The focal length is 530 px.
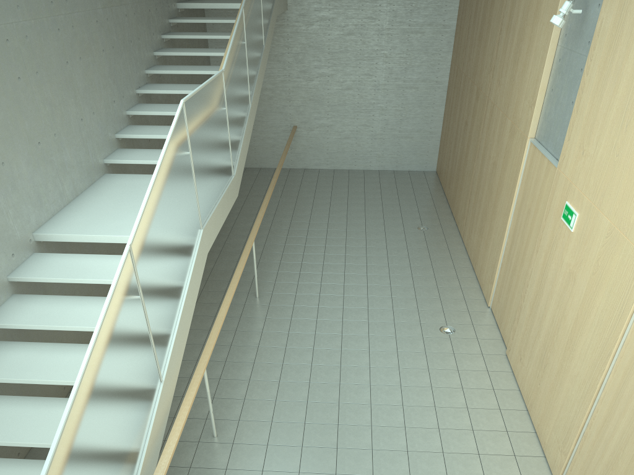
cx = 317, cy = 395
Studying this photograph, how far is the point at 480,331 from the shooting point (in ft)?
21.0

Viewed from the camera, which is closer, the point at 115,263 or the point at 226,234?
the point at 115,263

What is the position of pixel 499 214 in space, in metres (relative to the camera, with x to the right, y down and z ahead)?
(2.25, -2.22, 6.47)

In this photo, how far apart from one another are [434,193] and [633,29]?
6935mm

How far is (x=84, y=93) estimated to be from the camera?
556 centimetres

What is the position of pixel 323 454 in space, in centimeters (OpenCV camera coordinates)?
(6, 54, 479)

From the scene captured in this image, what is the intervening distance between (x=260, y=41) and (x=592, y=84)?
16.1ft

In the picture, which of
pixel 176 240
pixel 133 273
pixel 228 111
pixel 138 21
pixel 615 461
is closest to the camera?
pixel 133 273

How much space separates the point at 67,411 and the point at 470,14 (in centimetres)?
947

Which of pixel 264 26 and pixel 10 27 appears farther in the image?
pixel 264 26

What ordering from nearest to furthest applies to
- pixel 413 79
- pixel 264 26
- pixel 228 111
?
pixel 228 111
pixel 264 26
pixel 413 79

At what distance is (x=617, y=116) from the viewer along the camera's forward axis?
370 centimetres

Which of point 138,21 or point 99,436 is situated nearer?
point 99,436

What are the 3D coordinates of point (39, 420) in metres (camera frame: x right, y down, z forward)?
(-1.96, 0.18, 3.72)

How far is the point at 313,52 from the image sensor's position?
33.3 feet

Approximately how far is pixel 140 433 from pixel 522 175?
4.92m

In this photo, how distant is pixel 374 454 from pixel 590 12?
412 centimetres

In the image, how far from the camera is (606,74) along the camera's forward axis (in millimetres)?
3885

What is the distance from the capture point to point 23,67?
14.8 ft

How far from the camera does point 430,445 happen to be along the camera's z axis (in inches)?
192

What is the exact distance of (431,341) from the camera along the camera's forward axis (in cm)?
623

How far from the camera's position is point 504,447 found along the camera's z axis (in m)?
4.86

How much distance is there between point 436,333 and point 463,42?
238 inches
